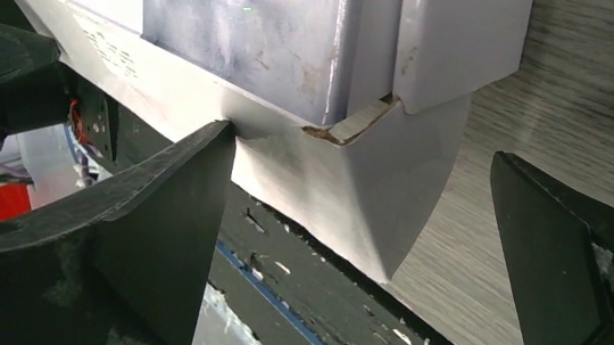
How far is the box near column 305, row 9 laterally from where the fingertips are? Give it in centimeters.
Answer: 1 to the left
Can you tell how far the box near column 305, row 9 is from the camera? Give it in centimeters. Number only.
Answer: 11
